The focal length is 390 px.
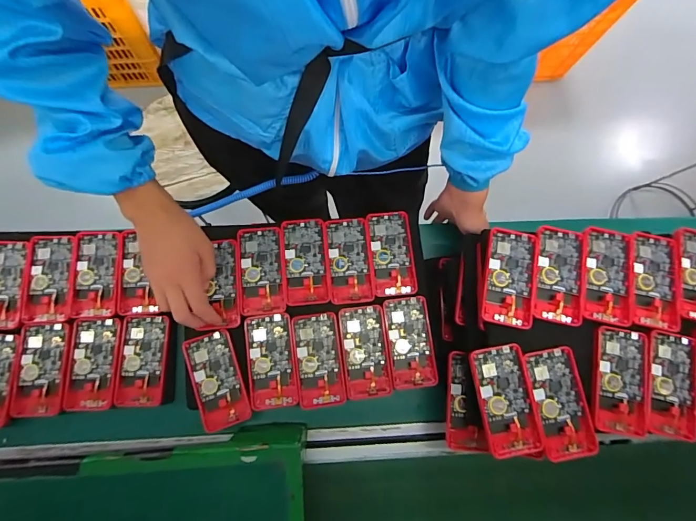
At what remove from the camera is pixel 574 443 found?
449 mm

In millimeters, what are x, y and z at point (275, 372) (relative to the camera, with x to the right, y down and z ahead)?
(-97, 149, 516)

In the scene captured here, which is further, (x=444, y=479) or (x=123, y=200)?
(x=444, y=479)

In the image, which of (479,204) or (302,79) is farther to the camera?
(479,204)

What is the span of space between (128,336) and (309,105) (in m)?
0.40

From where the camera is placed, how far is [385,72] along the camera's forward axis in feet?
1.32

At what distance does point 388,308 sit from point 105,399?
1.310ft

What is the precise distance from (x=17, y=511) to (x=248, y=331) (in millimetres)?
324

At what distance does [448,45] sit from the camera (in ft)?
1.19

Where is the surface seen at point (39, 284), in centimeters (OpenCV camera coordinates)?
(-43.0, 3.3, 53.9)

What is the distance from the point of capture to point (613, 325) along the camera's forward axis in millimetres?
482

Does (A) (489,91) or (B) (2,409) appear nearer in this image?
(A) (489,91)

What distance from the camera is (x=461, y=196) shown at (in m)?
0.52

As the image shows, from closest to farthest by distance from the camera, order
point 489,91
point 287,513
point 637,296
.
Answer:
1. point 489,91
2. point 287,513
3. point 637,296

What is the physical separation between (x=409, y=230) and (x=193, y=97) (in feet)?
1.08

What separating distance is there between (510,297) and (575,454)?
195 millimetres

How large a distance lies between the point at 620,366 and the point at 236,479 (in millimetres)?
484

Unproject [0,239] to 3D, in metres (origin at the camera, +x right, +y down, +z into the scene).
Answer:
(-0.495, -0.030, 0.551)

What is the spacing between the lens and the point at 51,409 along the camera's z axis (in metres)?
0.51

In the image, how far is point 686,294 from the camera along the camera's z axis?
0.51 metres

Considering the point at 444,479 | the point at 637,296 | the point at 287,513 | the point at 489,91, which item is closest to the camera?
the point at 489,91

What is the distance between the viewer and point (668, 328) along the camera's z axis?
1.593 ft

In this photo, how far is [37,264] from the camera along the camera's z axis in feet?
1.79
